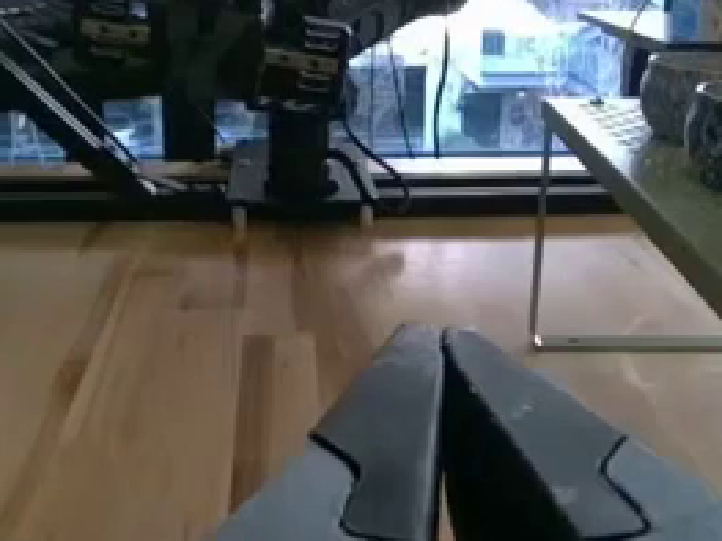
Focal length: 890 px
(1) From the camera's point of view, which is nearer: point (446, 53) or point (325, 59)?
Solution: point (325, 59)
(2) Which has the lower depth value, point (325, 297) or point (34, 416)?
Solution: point (34, 416)
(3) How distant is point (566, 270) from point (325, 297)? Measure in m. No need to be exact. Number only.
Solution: 0.19
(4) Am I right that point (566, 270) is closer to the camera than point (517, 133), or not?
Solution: yep
